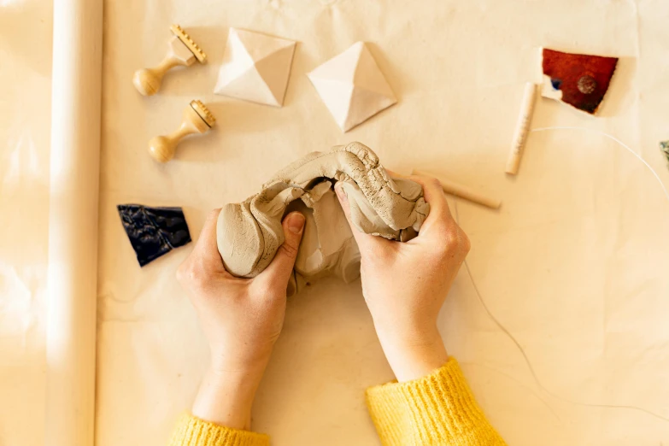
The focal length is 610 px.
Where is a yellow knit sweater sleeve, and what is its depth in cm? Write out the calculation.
Position in the image: (430, 412)
Edge pixels: (368, 405), (498, 434)
Size in the image = √((498 − 368)² + (434 − 405)²) = 133 px
True size ≈ 11.4 cm
Depth = focal length × true size ÷ size in the image = 610 × 11.4 ÷ 133 = 52.3 cm
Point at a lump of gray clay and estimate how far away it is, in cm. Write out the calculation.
Position in the image: (321, 214)
Edge pixels: (219, 243), (420, 187)
Size in the image = √((420 − 219)² + (243 − 187)²) = 209 px
True size ≈ 17.6 cm
Depth = focal length × true size ÷ size in the image = 610 × 17.6 ÷ 209 = 51.4 cm
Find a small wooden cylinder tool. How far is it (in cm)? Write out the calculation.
Position in the image: (522, 128)
Edge pixels: (511, 174), (532, 84)
Size in the image = √((532 − 511)² + (174 − 84)²) = 92 px
True size ≈ 9.0 cm
Depth = focal length × true size ÷ size in the image = 610 × 9.0 ÷ 92 = 59.7 cm
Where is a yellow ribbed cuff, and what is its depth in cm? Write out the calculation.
Position in the image: (213, 434)
Edge pixels: (174, 430), (268, 441)
Size in the image = √((268 − 174)² + (441 − 430)²) = 95 px
True size ≈ 8.1 cm
Depth = focal length × true size ÷ size in the image = 610 × 8.1 ÷ 95 = 52.0 cm
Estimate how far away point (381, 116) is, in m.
0.593
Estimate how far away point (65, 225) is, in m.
0.554
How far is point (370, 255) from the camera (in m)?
0.518
